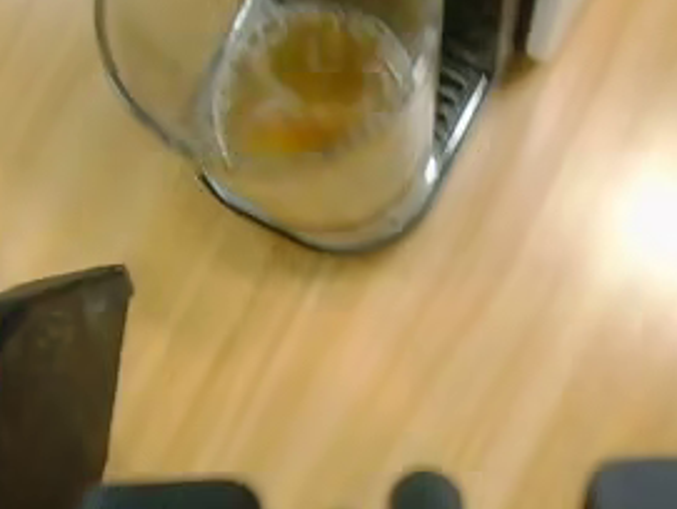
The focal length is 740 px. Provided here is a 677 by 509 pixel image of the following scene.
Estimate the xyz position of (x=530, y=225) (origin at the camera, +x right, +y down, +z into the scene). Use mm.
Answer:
(67, -10, 254)

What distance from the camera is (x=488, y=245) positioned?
255 millimetres

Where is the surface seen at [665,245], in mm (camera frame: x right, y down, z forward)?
(112, -3, 246)

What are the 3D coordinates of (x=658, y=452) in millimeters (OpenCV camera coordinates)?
(107, 66, 234)

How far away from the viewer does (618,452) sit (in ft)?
0.773

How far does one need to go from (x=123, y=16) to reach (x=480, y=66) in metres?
0.111

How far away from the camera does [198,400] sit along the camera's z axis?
0.259 metres

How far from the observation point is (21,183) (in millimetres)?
282

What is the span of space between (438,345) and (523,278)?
3.8 cm

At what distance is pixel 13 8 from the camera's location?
0.970 ft

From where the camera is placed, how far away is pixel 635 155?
0.831ft

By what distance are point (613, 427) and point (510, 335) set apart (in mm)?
46

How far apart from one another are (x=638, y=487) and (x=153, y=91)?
151mm

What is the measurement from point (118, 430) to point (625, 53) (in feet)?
0.725

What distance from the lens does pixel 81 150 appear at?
282mm

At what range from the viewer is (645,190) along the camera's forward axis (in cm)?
25.0

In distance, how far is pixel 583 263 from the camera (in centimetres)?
24.9

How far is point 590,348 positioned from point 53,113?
20.9 centimetres
